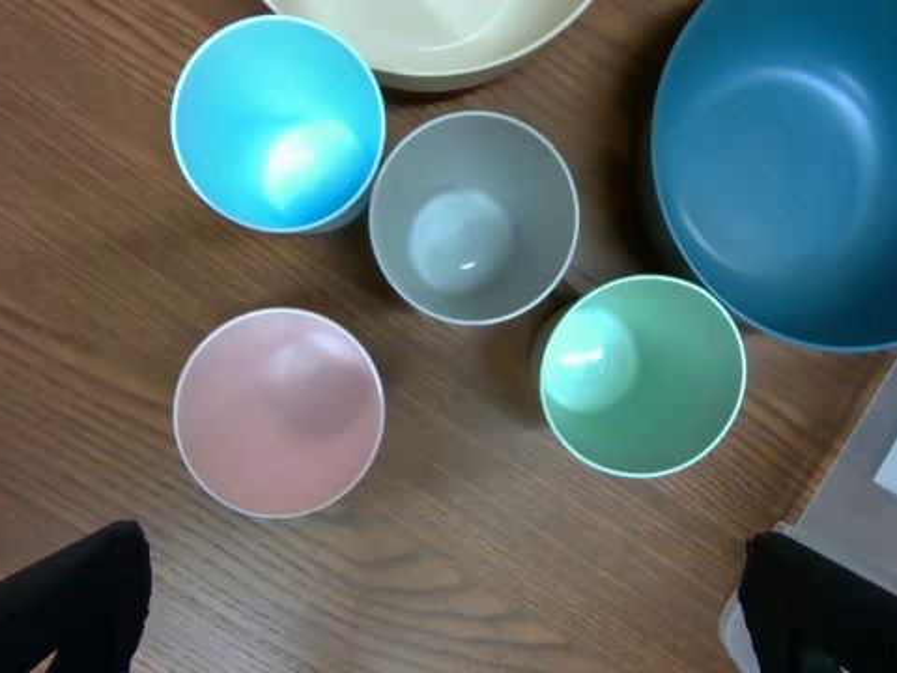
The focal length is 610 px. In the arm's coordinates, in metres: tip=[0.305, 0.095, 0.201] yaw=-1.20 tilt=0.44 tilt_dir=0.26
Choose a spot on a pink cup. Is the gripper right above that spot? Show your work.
Pink cup: pixel (281, 408)
Spot straight below the gripper: (428, 396)
Offset right in the image ≈ -0.071 m
Offset up in the image ≈ -0.006 m
Image right, in the arm's axes = (cos(yaw), sin(yaw)) = (cos(-1.20), sin(-1.20)) = (0.362, -0.932)
Image up, in the arm's axes = (-sin(yaw), cos(yaw)) = (0.932, 0.362)
Move = offset right × image right + offset up × image up = -0.071 × (0.362, -0.932) + (-0.006) × (0.932, 0.362) = (-0.031, 0.064) m
Target = tip + move = (0.305, 0.095) + (-0.031, 0.064) = (0.274, 0.159) m
Length of the move = √((-0.031)² + 0.064²) = 0.071 m
Lined up (within 0.02 m)? 0.071 ≥ 0.02, so no
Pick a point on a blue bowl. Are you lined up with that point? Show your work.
Blue bowl: pixel (275, 113)
Spot straight below the gripper: (428, 396)
Offset right in the image ≈ -0.072 m
Offset up in the image ≈ 0.132 m
Image right, in the arm's axes = (cos(yaw), sin(yaw)) = (cos(-1.20), sin(-1.20)) = (0.362, -0.932)
Image up, in the arm's axes = (-sin(yaw), cos(yaw)) = (0.932, 0.362)
Move = offset right × image right + offset up × image up = -0.072 × (0.362, -0.932) + 0.132 × (0.932, 0.362) = (0.097, 0.115) m
Target = tip + move = (0.305, 0.095) + (0.097, 0.115) = (0.402, 0.210) m
Length of the move = √(0.097² + 0.115²) = 0.150 m
Lined up (within 0.02 m)? 0.150 ≥ 0.02, so no
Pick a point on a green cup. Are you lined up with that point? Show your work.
Green cup: pixel (638, 357)
Spot straight below the gripper: (428, 396)
Offset right in the image ≈ 0.105 m
Offset up in the image ≈ 0.020 m
Image right, in the arm's axes = (cos(yaw), sin(yaw)) = (cos(-1.20), sin(-1.20)) = (0.362, -0.932)
Image up, in the arm's axes = (-sin(yaw), cos(yaw)) = (0.932, 0.362)
Move = offset right × image right + offset up × image up = 0.105 × (0.362, -0.932) + 0.020 × (0.932, 0.362) = (0.057, -0.091) m
Target = tip + move = (0.305, 0.095) + (0.057, -0.091) = (0.362, 0.004) m
Length of the move = √(0.057² + (-0.091)²) = 0.107 m
Lined up (within 0.02 m)? 0.107 ≥ 0.02, so no
